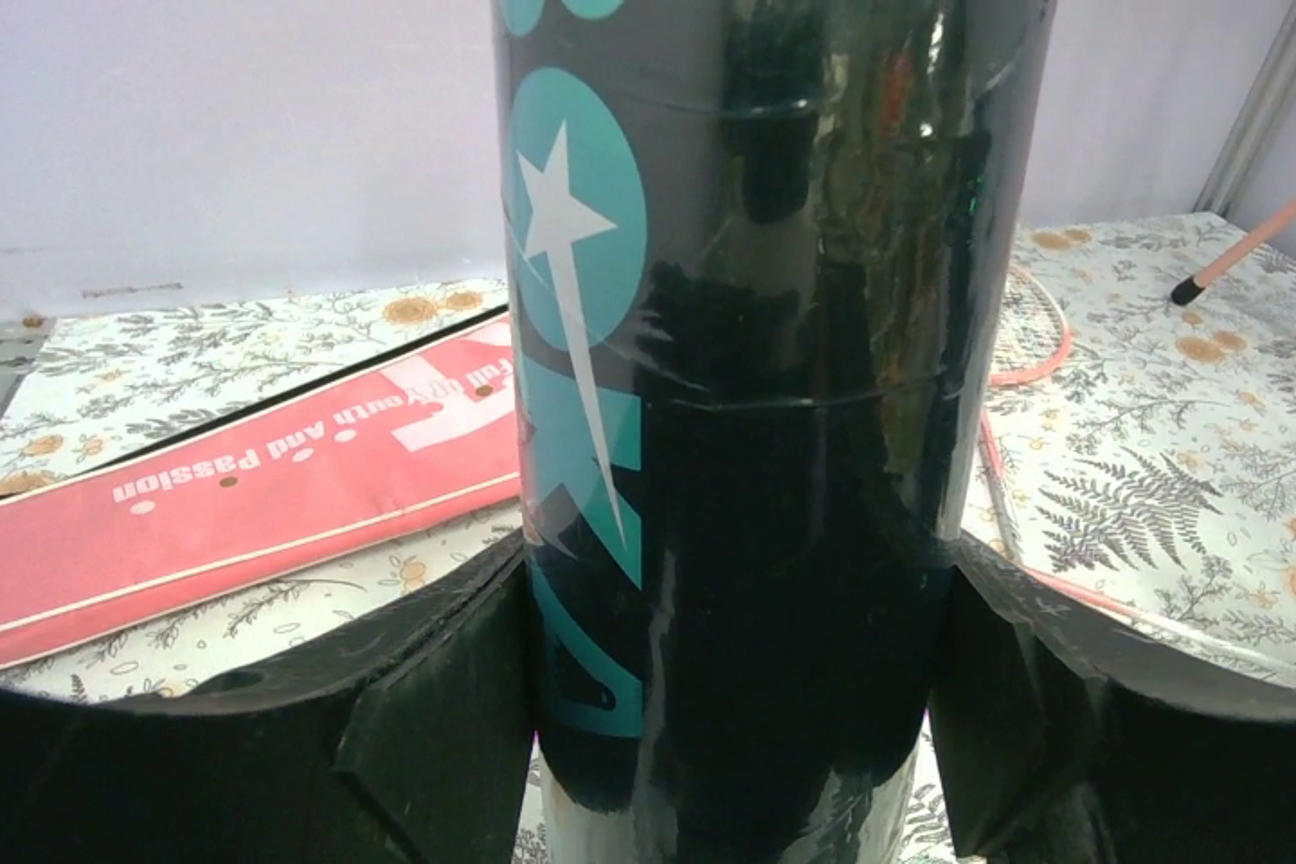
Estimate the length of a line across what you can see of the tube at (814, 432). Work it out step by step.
Real size ≈ 5.6 cm
Endpoints: (521, 432), (974, 432)
Size in pixels = 974 - 521 = 453 px
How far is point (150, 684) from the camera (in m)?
0.351
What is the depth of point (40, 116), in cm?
50.0
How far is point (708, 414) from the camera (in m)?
0.082
